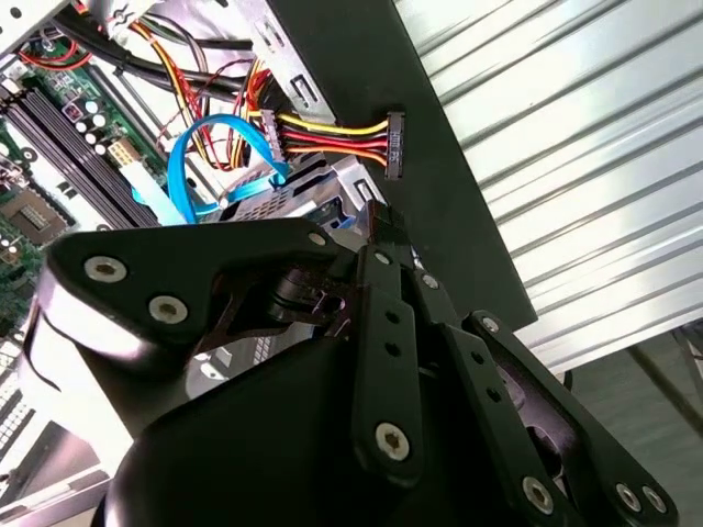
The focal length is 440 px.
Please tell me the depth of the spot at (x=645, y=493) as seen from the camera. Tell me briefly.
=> I'd estimate 8.5 centimetres.
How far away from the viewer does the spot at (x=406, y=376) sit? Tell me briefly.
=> It's 7.9 centimetres away.
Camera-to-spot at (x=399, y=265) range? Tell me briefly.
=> Somewhere near 12.7 centimetres.
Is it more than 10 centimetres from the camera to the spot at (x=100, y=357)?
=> no
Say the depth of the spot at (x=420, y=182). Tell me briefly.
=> It's 17.7 centimetres away.
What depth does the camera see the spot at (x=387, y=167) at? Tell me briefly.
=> Looks like 15.7 centimetres.
